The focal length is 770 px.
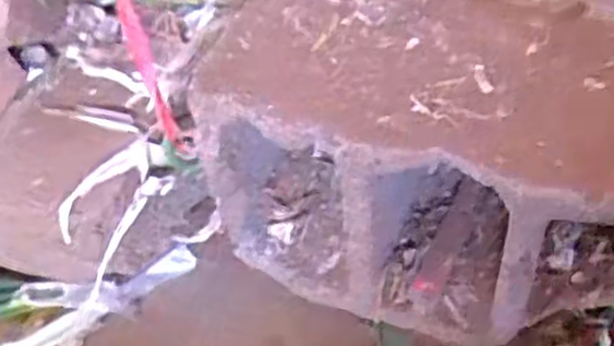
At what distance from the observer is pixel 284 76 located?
54.3 cm

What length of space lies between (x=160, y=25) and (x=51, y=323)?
0.961 ft

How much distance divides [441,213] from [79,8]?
14.47 inches

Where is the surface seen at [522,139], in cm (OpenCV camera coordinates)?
(14.0, -2.2, 49.3)

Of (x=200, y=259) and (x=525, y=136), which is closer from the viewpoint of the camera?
(x=525, y=136)

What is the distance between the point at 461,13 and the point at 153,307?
0.393 meters

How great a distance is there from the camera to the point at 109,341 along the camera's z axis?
2.367 ft

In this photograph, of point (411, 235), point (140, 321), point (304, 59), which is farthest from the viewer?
point (140, 321)

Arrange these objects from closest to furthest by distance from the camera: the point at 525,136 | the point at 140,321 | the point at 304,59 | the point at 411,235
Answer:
the point at 525,136
the point at 304,59
the point at 411,235
the point at 140,321

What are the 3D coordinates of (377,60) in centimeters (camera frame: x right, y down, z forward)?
(5.1, -8.1, 54.9)

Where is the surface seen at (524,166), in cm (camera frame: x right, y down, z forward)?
(13.6, -0.4, 47.9)

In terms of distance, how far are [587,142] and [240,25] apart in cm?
26.6

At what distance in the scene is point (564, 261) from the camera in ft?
2.151

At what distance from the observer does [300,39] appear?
1.861 ft

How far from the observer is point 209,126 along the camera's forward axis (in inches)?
21.76

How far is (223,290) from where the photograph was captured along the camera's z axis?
72.0cm

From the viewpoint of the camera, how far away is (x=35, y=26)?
627 mm

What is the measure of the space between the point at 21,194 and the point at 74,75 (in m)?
0.109

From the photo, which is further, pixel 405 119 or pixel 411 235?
pixel 411 235

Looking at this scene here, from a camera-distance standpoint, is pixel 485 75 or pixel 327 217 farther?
pixel 327 217

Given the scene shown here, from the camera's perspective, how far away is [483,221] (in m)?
0.676

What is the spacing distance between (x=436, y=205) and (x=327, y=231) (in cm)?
10.2

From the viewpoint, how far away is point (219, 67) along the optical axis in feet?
1.849
